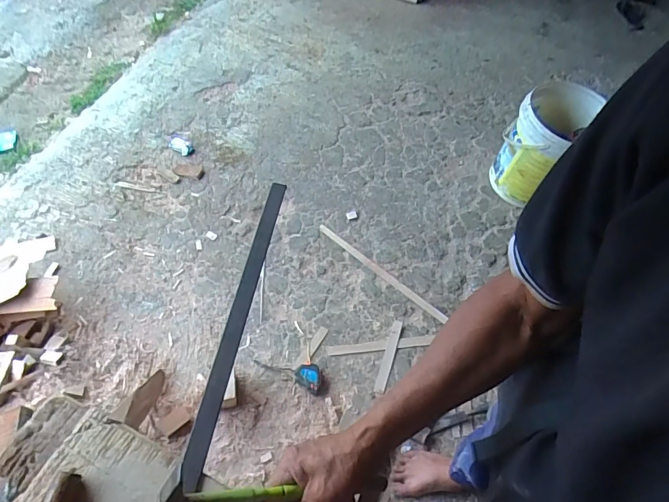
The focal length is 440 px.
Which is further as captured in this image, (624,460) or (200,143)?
(200,143)

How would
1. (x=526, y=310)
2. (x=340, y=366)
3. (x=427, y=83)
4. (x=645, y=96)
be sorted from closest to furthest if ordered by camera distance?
(x=645, y=96)
(x=526, y=310)
(x=340, y=366)
(x=427, y=83)

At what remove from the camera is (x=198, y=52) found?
193.8cm

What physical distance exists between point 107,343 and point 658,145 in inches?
55.03

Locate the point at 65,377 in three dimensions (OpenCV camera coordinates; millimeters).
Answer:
(-745, 349, 1214)

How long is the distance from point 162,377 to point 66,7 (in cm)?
202.2

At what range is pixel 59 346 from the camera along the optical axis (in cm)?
125.1

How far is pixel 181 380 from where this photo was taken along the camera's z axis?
4.137ft

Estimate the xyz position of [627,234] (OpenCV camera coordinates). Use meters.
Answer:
(0.178, -0.010, 0.266)

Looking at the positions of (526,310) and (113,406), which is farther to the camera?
(113,406)

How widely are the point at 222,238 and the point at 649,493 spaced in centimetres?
139.3

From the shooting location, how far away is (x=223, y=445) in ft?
3.854

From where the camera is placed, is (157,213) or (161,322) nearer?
(161,322)

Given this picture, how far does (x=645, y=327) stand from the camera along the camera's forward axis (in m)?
0.263

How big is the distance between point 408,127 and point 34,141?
1.532 meters

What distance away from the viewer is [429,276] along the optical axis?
1.485 meters

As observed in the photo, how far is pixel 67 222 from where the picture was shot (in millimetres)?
1507

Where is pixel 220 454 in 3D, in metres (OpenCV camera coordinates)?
(-0.301, 0.540, 1.163)

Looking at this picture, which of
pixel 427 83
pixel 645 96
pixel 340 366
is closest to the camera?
pixel 645 96

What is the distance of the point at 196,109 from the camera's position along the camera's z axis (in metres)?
1.790

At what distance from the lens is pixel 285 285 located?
144.2cm

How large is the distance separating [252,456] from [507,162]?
126.6 cm

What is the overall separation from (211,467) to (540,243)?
42.82 inches
